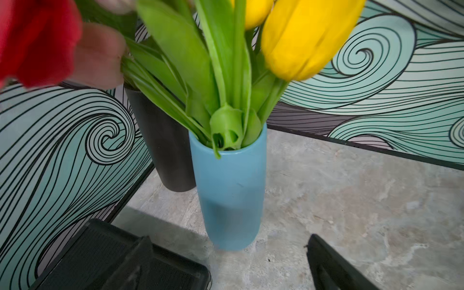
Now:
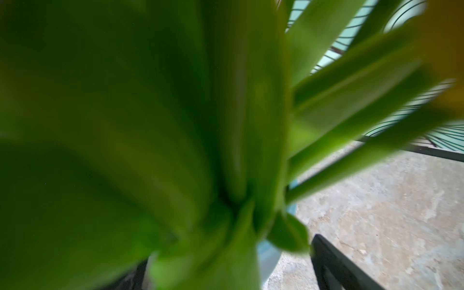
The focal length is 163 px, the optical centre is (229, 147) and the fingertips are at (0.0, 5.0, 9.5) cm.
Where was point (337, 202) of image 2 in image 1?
[312, 187]
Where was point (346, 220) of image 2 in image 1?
[319, 199]
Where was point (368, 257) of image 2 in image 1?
[334, 226]
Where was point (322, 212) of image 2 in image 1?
[301, 193]
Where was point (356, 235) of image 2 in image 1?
[326, 210]
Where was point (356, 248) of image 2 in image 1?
[326, 219]
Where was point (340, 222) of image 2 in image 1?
[314, 201]
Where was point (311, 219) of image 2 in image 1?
[291, 198]
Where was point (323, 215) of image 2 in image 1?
[301, 196]
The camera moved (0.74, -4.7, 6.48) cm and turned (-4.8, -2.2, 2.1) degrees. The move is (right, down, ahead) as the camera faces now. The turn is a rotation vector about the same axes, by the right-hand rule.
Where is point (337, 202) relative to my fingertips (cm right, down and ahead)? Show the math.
In image 1: (312, 187)
Lens distortion: small
Corrected for the turn = (312, 187) rotated by (4.8, 2.2, -2.1) degrees = (320, 170)
Parallax in y = 170 - 202 = -32 px
Pixels from centre = 170 - 147 = 23 px
Depth = (focal length · move down - pixels from centre · move ahead) / parallax = (163 · (-4.7) - 23 · 6.48) / (-32) = (-766.1 - 149.04) / (-32) = -915.14 / (-32) = 28.6 cm
Right of the camera ≈ 19.1 cm
Down from the camera ≈ 9.0 cm
From the fingertips = (right, down, depth) - fingertips = (19.1, 9.0, 28.6) - (0.0, 5.0, 9.5) = (19.1, 4.0, 19.1) cm
Would the fingertips close on that exact spot? no
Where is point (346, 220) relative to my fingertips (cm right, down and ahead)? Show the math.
In image 1: (319, 199)
Lens distortion: small
Corrected for the turn = (319, 199) rotated by (4.8, 2.2, -2.1) degrees = (327, 182)
Parallax in y = 182 - 220 = -38 px
Pixels from centre = 182 - 147 = 35 px
Depth = (focal length · move down - pixels from centre · move ahead) / parallax = (163 · (-4.7) - 35 · 6.48) / (-38) = (-766.1 - 226.8) / (-38) = -992.9 / (-38) = 26.1 cm
Right of the camera ≈ 19.0 cm
Down from the camera ≈ 10.8 cm
From the fingertips = (right, down, depth) - fingertips = (19.0, 10.8, 26.1) - (0.0, 5.0, 9.5) = (19.0, 5.8, 16.6) cm
Would the fingertips close on that exact spot? no
